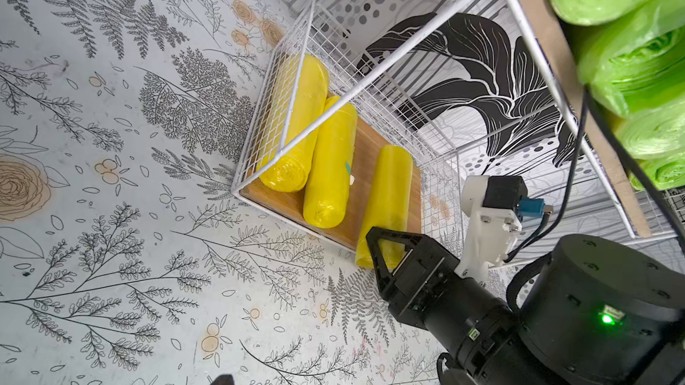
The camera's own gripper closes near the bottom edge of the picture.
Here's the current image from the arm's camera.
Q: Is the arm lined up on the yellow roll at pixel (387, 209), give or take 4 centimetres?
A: no
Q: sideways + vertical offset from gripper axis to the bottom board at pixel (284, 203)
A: left 5.3 centimetres, down 3.1 centimetres
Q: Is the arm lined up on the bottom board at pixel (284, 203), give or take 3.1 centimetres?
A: no
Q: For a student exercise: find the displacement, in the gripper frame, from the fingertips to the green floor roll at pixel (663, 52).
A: right 14.2 centimetres, up 9.3 centimetres, forward 8.1 centimetres
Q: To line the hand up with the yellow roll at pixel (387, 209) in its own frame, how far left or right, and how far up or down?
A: right 5.9 centimetres, down 5.2 centimetres
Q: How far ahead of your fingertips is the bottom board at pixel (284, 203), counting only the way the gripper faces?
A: 20.9 centimetres
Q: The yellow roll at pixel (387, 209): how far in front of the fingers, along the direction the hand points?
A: 24.0 centimetres
